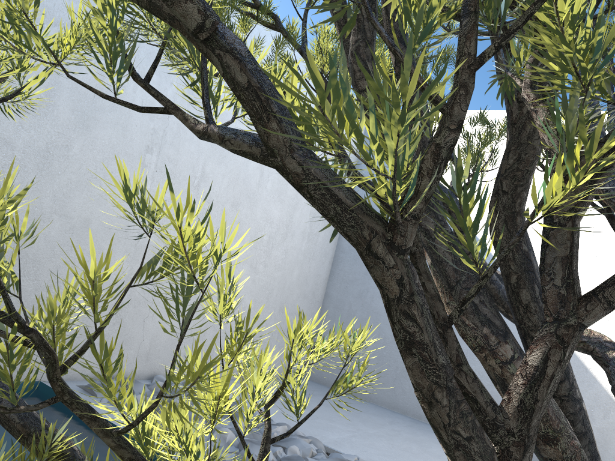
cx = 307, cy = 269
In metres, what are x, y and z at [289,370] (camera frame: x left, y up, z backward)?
(0.01, -0.08, -0.41)

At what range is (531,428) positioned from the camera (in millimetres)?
234

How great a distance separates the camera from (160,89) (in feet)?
10.8

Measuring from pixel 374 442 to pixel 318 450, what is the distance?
2.16 ft

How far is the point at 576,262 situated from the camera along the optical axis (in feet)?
0.77

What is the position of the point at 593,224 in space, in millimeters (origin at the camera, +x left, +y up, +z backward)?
(-2175, 341, -4037)

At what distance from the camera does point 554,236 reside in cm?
23

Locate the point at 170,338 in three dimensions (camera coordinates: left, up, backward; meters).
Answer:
(0.97, -0.49, -3.74)

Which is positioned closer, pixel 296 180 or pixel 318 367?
pixel 296 180

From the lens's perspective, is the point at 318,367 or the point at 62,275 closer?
the point at 62,275

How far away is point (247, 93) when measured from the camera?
21 centimetres

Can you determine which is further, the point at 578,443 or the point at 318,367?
the point at 318,367

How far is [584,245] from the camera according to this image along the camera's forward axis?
4.05 meters

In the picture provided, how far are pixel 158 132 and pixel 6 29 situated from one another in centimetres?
329

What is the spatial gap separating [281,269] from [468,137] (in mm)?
3524

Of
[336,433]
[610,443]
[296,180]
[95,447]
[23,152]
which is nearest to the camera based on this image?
[296,180]

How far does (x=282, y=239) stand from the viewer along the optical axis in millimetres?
4562

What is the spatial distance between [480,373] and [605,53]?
336 cm

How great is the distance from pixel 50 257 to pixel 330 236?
2766mm

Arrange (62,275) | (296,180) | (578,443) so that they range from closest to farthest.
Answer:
1. (296,180)
2. (578,443)
3. (62,275)

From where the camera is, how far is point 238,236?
162 inches

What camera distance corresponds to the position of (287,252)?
4646mm

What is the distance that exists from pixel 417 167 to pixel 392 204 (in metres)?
0.02
